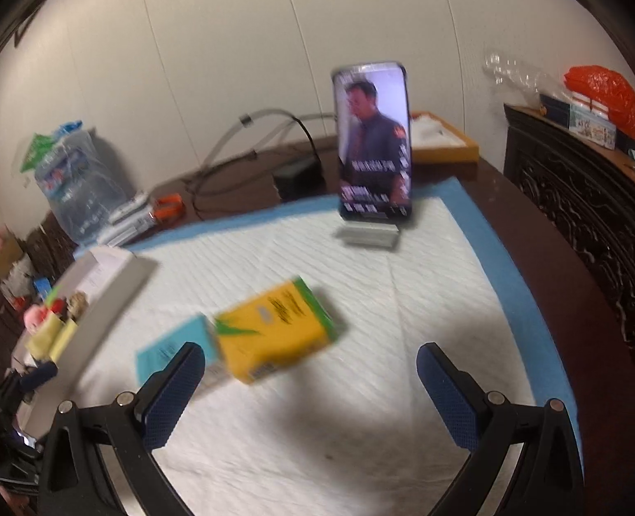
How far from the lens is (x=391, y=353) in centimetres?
15.4

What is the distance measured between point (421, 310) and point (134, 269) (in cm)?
32.5

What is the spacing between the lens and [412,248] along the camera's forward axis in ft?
0.73

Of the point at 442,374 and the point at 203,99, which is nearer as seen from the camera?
the point at 442,374

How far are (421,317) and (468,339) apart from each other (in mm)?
39

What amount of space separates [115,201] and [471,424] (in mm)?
969

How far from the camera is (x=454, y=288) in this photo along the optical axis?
0.587 ft

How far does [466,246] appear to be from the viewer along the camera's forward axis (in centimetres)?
20.9

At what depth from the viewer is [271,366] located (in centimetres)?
15.2

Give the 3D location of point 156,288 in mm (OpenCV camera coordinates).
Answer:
(-198, 35, 265)

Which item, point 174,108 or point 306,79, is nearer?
point 306,79

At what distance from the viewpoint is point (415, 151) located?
345 mm

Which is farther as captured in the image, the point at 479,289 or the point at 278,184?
the point at 278,184

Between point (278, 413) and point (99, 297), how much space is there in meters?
0.25

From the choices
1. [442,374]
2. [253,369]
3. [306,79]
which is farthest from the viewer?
[306,79]

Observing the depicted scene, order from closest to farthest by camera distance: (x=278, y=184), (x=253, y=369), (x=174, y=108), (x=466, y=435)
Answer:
(x=466, y=435) → (x=253, y=369) → (x=278, y=184) → (x=174, y=108)

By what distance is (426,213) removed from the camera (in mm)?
260

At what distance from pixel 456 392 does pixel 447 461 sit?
0.07 m

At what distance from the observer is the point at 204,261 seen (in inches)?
11.08

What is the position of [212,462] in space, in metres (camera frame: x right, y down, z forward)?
(-0.067, 0.131, 0.113)

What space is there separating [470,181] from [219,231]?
0.35 metres

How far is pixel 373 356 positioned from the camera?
0.16 metres

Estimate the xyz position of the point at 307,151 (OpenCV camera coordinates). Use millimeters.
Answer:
(-21, -234, 521)
